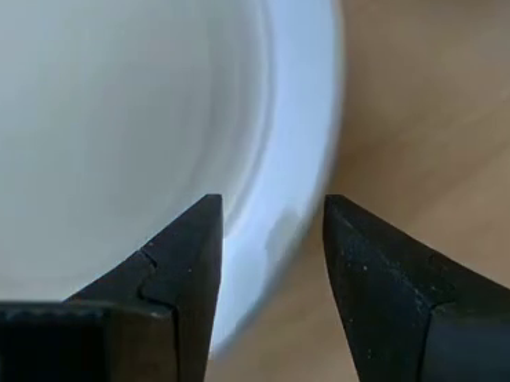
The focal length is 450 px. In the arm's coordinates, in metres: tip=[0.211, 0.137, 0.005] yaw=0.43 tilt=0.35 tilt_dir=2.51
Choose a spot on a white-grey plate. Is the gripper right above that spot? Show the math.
White-grey plate: pixel (3, 93)
Spot straight below the gripper: (284, 204)
Gap right in the image: about -0.088 m
Gap up in the image: about 0.031 m
Image right, in the arm's axes = (cos(yaw), sin(yaw)) = (cos(0.43), sin(0.43)) = (0.909, 0.417)
Image up, in the arm's axes = (-sin(yaw), cos(yaw)) = (-0.417, 0.909)
Move = gap right * image right + gap up * image up = -0.088 * (0.909, 0.417) + 0.031 * (-0.417, 0.909) = (-0.093, -0.009) m
Goal = tip + move = (0.211, 0.137) + (-0.093, -0.009) = (0.118, 0.128) m
Length of the move = sqrt((-0.093)^2 + (-0.009)^2) = 0.093 m
Lined up (within 0.02 m)? 0.093 >= 0.02, so no
